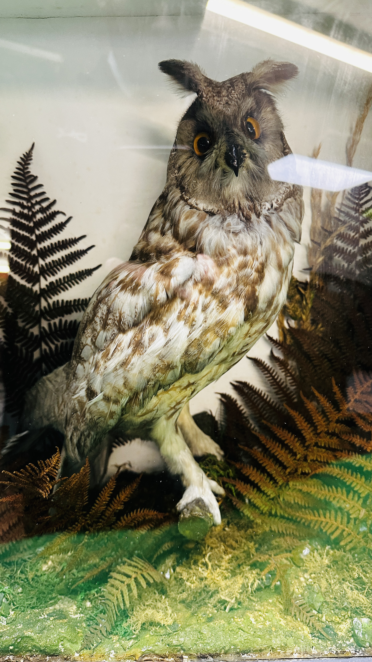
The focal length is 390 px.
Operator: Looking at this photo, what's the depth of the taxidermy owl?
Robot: 44.3 cm.
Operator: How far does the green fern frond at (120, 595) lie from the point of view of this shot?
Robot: 45.5 cm.
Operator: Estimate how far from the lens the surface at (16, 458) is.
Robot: 47.7 cm.
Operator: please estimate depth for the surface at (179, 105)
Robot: 45.7 cm.
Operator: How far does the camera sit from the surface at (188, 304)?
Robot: 44.1 cm.
